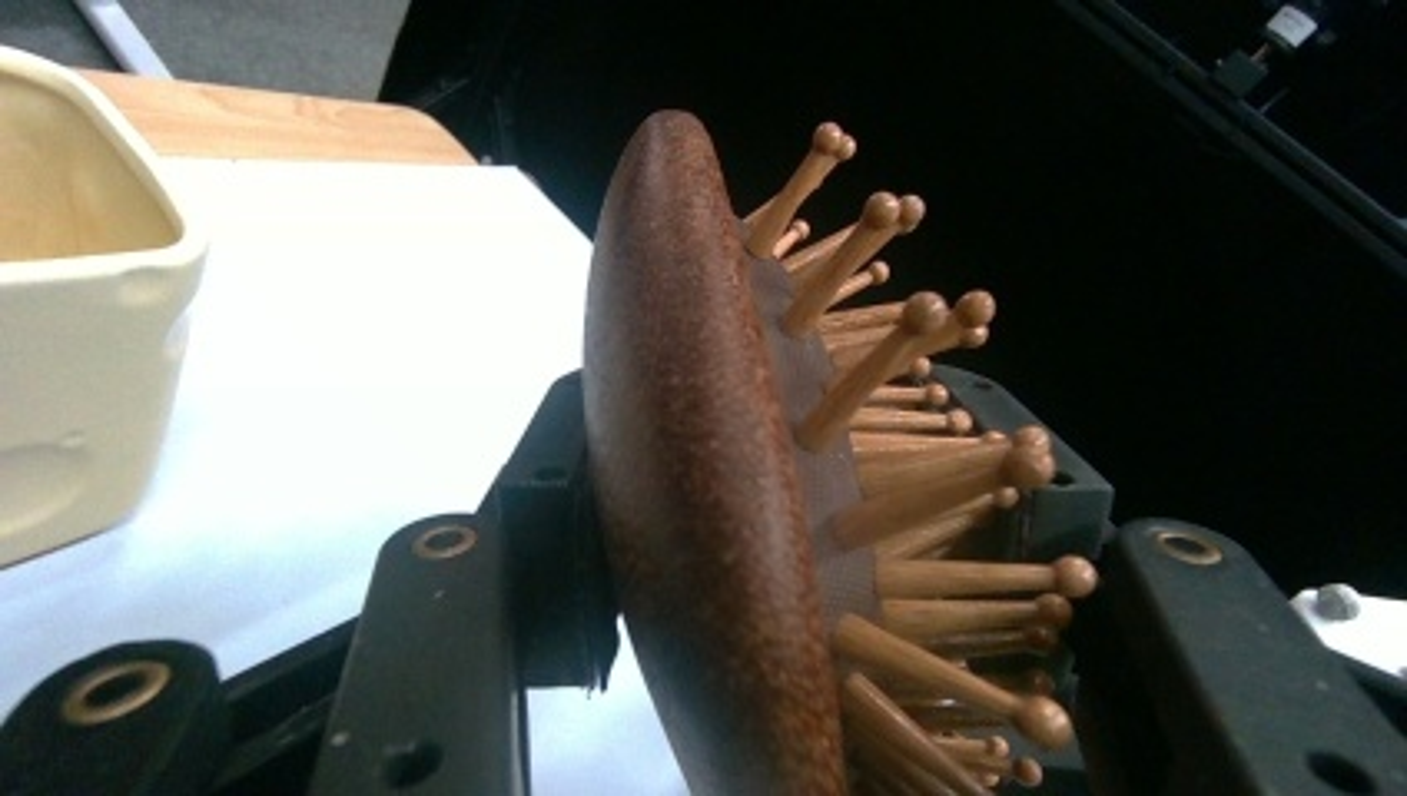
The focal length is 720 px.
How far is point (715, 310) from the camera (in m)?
0.068
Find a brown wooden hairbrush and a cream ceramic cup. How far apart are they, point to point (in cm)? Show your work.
Brown wooden hairbrush: at (784, 585), depth ≈ 5.9 cm
Cream ceramic cup: at (61, 456), depth ≈ 17.5 cm
Difference in the image plane ≈ 16.4 cm
Depth difference = 17.5 - 5.9 = 11.6 cm
Straight-line distance = √(difference in the image plane² + depth difference²) = √(16.4² + 11.6²) = 20.1 cm
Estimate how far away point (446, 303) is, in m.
0.374
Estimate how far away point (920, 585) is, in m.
0.075
